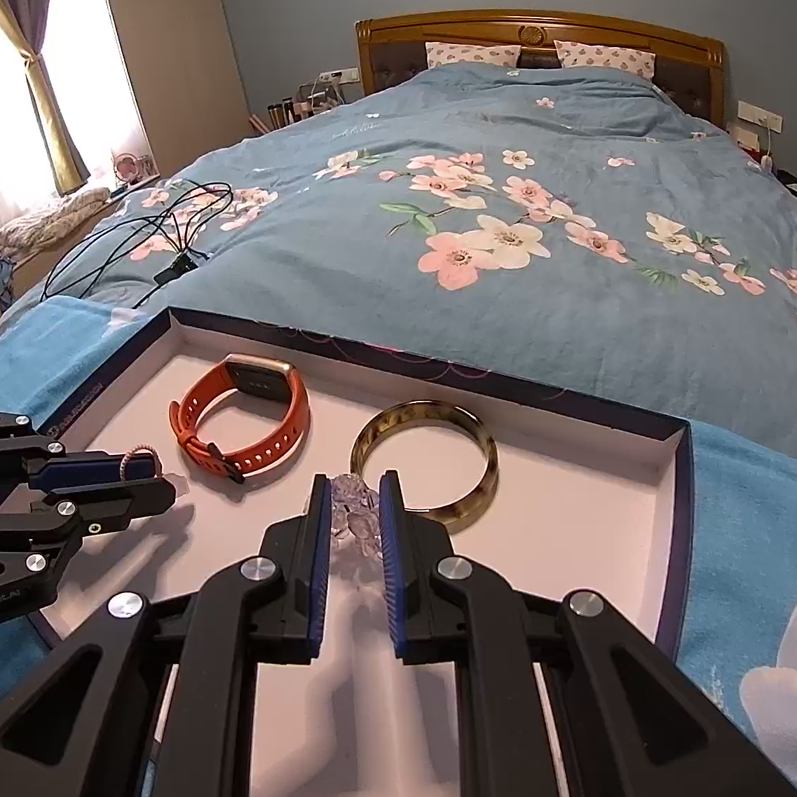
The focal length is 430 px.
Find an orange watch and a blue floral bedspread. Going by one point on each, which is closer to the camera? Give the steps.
Orange watch: pixel (270, 379), depth ≈ 21.1 cm
Blue floral bedspread: pixel (554, 227), depth ≈ 45.4 cm
Depths: 21.1 < 45.4
Answer: orange watch
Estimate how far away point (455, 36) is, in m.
1.477
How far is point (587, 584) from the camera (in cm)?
12.9
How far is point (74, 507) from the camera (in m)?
0.128
